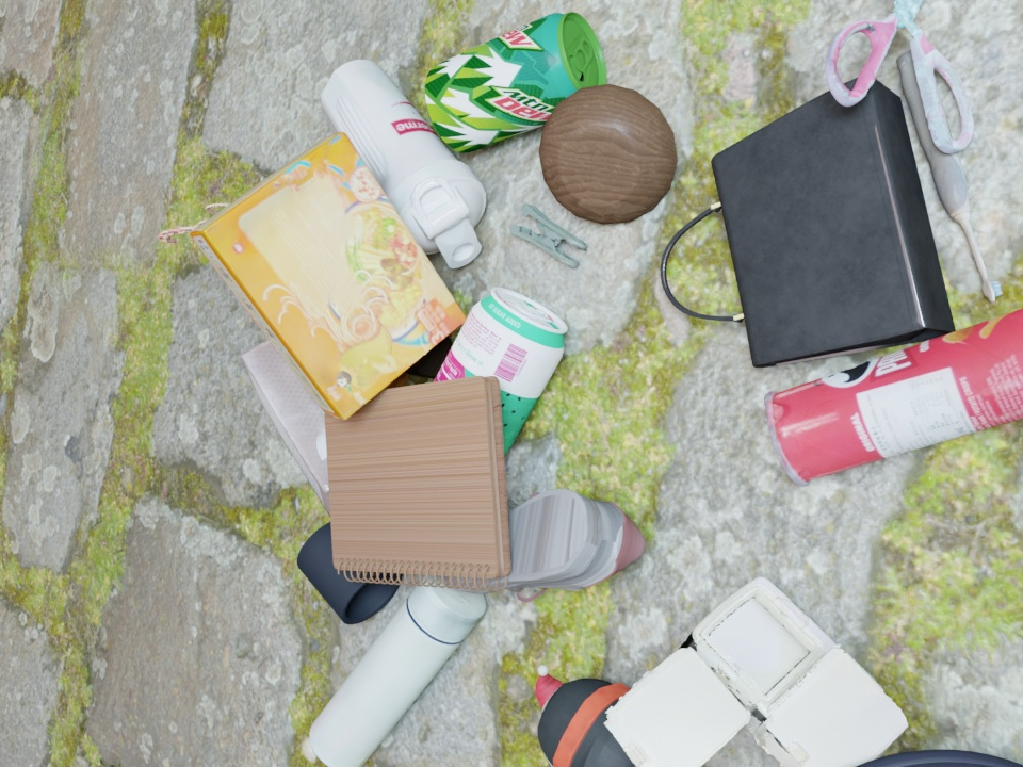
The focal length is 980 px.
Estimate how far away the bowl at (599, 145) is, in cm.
79.8
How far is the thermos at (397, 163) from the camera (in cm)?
92.1
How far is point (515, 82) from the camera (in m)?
0.809
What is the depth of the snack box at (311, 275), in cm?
83.8
